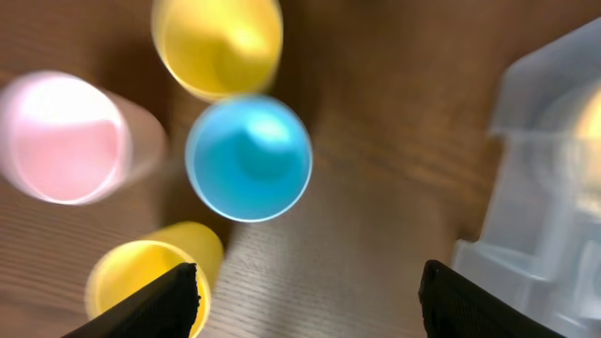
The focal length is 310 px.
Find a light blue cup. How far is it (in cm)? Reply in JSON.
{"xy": [249, 155], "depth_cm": 26.7}
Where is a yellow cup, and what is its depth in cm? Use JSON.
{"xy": [141, 259], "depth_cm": 22.8}
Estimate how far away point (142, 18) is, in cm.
25.4
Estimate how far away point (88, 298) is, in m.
0.28
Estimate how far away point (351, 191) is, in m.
0.27
